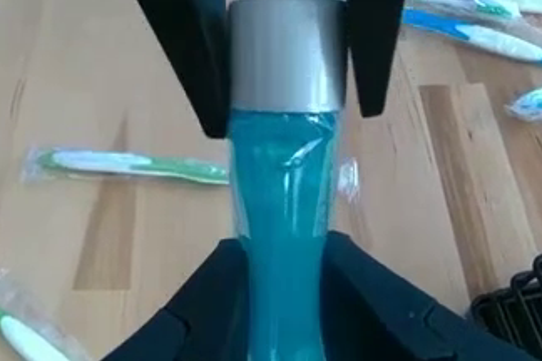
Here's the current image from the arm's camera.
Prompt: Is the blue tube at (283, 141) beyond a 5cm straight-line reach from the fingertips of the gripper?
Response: no

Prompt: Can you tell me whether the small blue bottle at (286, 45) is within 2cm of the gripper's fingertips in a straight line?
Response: no

